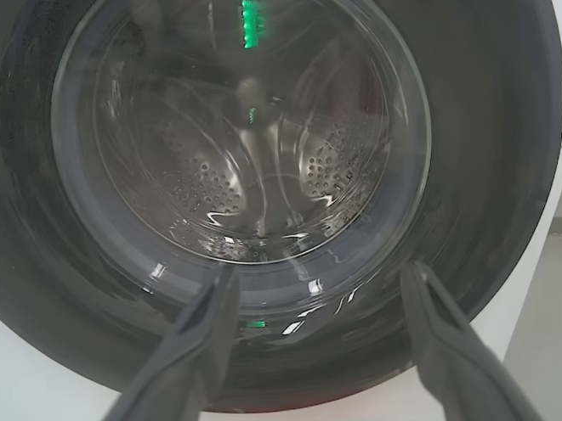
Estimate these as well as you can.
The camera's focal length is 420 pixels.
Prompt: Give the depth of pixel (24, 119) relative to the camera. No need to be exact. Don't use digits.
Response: three hundred four millimetres

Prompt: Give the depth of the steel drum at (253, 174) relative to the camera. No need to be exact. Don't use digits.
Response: three hundred eighty-five millimetres

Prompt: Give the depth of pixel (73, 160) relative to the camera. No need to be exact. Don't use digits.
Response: three hundred forty-nine millimetres

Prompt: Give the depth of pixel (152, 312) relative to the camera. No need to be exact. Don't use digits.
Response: three hundred seventy-eight millimetres

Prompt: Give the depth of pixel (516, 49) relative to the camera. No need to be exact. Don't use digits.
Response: two hundred seventy millimetres

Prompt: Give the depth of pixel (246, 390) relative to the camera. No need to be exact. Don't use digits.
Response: three hundred ninety-one millimetres

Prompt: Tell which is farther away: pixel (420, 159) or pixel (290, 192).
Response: pixel (290, 192)

